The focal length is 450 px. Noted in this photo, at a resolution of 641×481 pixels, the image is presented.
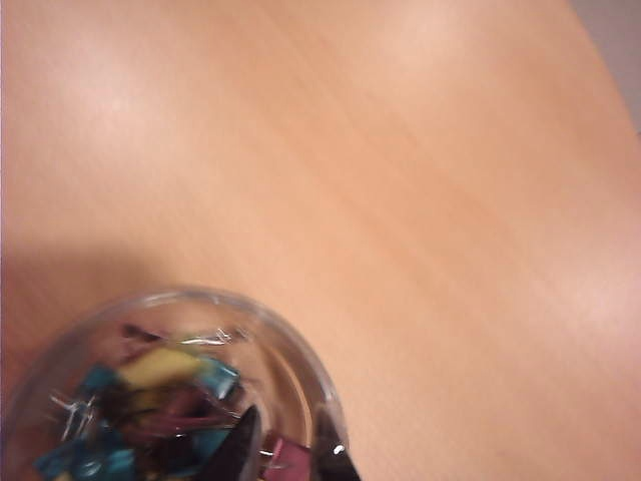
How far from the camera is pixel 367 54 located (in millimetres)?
260

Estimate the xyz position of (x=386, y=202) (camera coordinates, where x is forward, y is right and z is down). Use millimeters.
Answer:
(235, 31, -19)

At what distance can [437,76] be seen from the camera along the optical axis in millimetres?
268

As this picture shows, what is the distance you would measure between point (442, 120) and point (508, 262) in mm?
87

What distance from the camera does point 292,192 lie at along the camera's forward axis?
0.22m

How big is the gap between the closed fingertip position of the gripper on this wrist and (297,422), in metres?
0.10

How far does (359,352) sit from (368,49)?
0.554ft

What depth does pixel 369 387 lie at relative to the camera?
204 mm

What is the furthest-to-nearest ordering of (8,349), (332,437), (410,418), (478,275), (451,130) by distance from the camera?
(451,130) > (478,275) > (410,418) > (8,349) > (332,437)

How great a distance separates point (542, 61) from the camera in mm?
294

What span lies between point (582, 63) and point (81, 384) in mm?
337

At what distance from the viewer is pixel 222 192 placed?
0.703 ft

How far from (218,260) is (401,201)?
0.320 ft

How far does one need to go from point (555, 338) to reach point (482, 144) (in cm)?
11.2

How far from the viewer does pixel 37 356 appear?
17.5 centimetres

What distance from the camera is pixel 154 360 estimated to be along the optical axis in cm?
16.5

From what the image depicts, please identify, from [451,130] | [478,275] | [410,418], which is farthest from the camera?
[451,130]

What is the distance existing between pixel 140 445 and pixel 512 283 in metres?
0.19

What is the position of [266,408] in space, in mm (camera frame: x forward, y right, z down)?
(187, -24, 69)

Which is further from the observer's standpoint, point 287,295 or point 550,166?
point 550,166

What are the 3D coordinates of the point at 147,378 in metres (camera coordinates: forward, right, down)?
(0.162, -0.063, 0.049)

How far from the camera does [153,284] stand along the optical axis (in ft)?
0.64

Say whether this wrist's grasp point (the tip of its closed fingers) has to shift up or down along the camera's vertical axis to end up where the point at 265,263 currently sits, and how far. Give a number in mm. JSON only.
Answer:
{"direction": "up", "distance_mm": 26}

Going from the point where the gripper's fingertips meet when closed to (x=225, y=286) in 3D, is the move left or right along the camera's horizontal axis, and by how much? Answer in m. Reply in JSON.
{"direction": "left", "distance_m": 0.036}

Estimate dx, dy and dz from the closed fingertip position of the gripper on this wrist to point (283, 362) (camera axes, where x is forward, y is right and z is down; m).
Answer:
(0.102, -0.009, 0.016)

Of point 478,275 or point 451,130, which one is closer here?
point 478,275

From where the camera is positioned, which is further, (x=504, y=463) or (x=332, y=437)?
(x=504, y=463)
